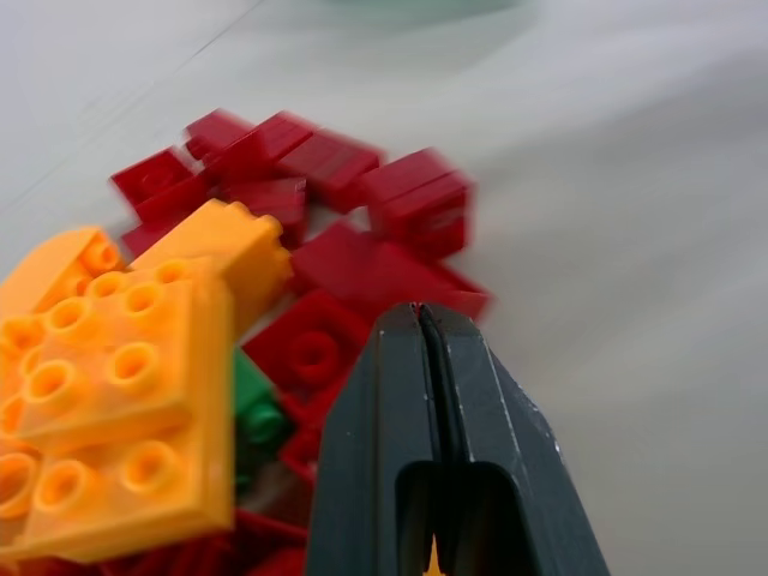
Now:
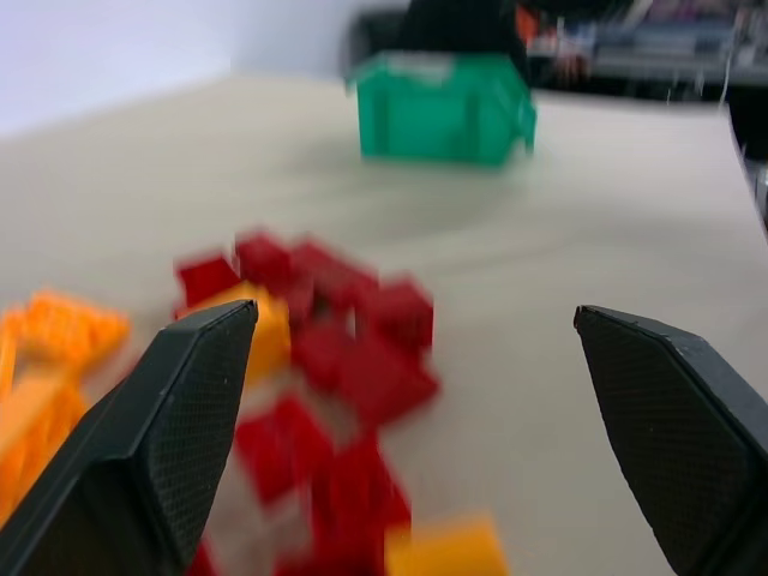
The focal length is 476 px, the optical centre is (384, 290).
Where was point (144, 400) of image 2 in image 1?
on the gripper
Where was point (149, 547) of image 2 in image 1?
on the gripper
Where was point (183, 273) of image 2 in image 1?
[130, 194]
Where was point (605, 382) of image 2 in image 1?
on the gripper
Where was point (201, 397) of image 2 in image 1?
on the gripper
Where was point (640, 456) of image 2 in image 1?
on the gripper
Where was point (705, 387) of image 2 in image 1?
on the gripper
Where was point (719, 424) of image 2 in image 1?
on the gripper
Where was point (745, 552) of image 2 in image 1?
on the gripper
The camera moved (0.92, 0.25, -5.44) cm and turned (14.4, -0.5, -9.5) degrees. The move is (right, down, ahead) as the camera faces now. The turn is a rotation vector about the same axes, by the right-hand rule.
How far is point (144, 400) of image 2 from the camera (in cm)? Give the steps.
Match in image 1: it moves with the camera, so can't triangulate
Depth by eye ~ 6.2 cm
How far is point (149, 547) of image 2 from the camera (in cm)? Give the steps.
Match in image 1: it moves with the camera, so can't triangulate
Depth by eye ~ 6.3 cm
